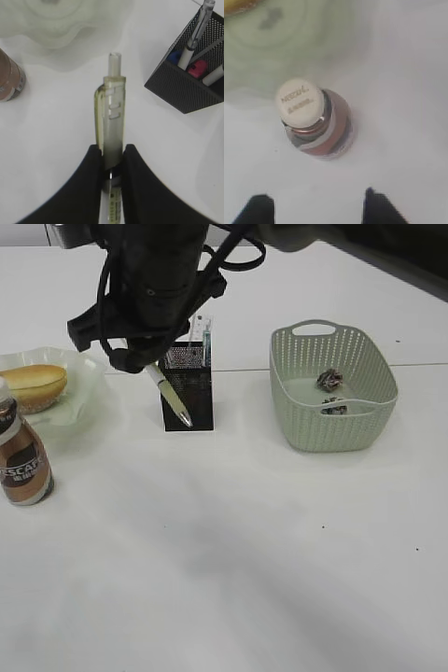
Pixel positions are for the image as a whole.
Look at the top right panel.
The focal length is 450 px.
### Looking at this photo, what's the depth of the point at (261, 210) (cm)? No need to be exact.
11 cm

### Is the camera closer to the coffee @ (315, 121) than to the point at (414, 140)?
Yes

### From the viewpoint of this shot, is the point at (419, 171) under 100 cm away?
Yes

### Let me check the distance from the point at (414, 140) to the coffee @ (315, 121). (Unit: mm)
170 mm

